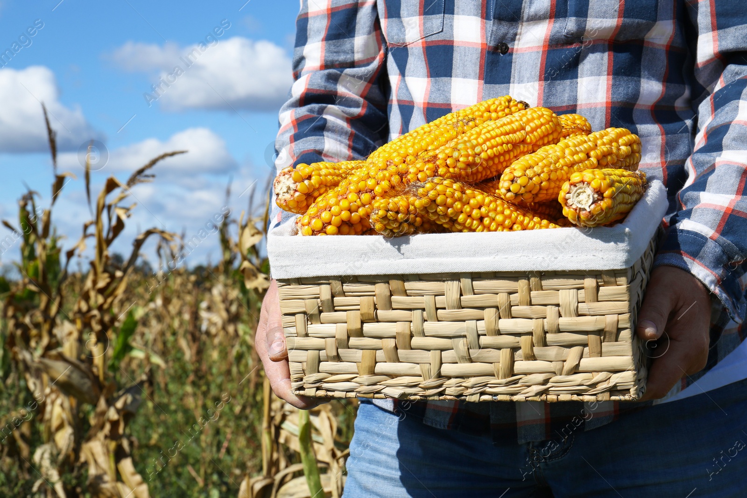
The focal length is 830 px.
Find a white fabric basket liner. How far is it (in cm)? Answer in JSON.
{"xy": [470, 249], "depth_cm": 65.7}
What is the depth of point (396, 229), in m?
0.655
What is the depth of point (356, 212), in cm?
67.8
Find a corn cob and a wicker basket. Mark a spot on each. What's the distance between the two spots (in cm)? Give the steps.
Corn cob: pixel (444, 161), depth ≈ 68.9 cm
Wicker basket: pixel (469, 335), depth ≈ 68.2 cm
Difference in the image plane ≈ 14.5 cm
Depth difference = 68.9 − 68.2 = 0.7 cm
Straight-line distance = √(difference in the image plane² + depth difference²) = √(14.5² + 0.7²) = 14.5 cm
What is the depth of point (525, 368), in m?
0.679
